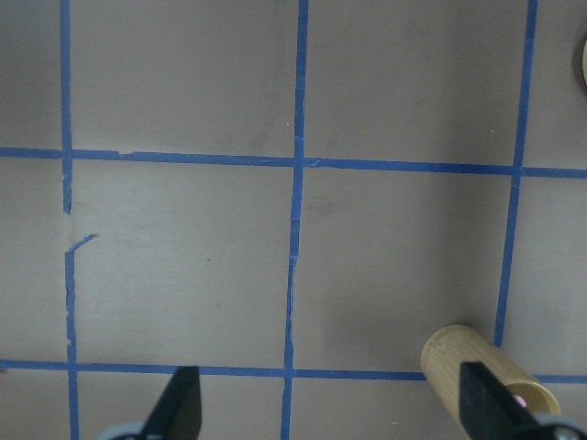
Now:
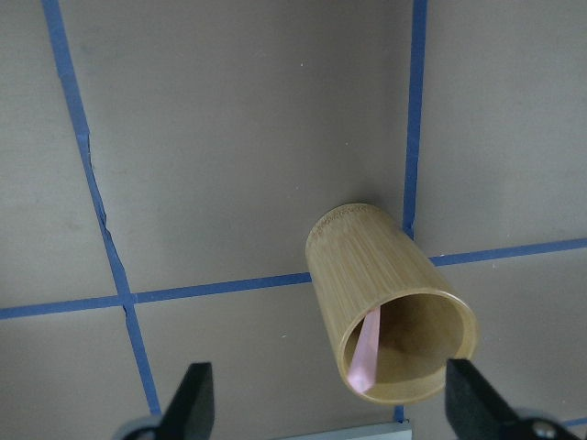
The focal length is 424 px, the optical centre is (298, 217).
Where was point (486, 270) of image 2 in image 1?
[554, 392]
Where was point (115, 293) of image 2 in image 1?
[282, 367]
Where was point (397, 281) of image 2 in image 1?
[507, 375]
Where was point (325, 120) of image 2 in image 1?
[446, 266]
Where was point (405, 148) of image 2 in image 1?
[498, 290]
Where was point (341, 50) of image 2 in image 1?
[462, 225]
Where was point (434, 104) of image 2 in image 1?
[519, 264]
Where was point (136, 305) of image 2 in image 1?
[293, 378]
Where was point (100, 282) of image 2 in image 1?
[274, 357]
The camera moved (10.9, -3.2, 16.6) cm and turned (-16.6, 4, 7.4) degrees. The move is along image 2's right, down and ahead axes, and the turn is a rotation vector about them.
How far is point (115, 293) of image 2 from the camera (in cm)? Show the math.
In image 1: (282, 367)
Lens distortion: small
Corrected for the turn = (282, 367) rotated by (16.6, -4, -7.4) degrees = (265, 242)
Shift in x = 265 - 115 = 150 px
Pixels from centre = 265 - 298 = -33 px
Depth = (focal length × move right - pixels from centre × move ahead) / shift = (424 × 10.9 - (-33) × 16.6) / 150 = (4621.6 - (-547.8)) / 150 = 5169.4 / 150 = 34.5 cm
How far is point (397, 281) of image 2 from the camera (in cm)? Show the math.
In image 1: (507, 375)
Lens distortion: small
Corrected for the turn = (507, 375) rotated by (16.6, -4, -7.4) degrees = (471, 219)
Shift in x = 471 - 397 = 74 px
Pixels from centre = 471 - 298 = 173 px
Depth = (focal length × move right - pixels from centre × move ahead) / shift = (424 × 10.9 - 173 × 16.6) / 74 = (4621.6 - 2871.8) / 74 = 1749.8 / 74 = 23.6 cm
